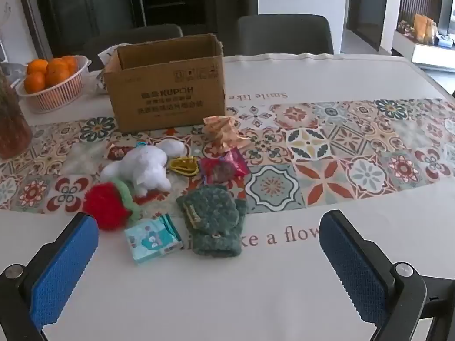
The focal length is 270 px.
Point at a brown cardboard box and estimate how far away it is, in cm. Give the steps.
Location: (161, 84)
Opposite edges: (108, 92), (223, 75)
Span in pixels = sqrt((223 - 108)^2 + (92 - 75)^2) = 116 px
True span ≈ 22.8 cm
Distance = focal length * true span / span in pixels = 270 * 22.8 / 116 = 53.1 cm
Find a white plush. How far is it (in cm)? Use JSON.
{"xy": [142, 167], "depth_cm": 41.0}
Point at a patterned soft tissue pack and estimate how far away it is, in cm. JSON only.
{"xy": [151, 237], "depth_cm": 34.3}
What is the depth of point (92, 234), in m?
0.104
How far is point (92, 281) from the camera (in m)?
0.316
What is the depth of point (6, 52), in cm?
156.2
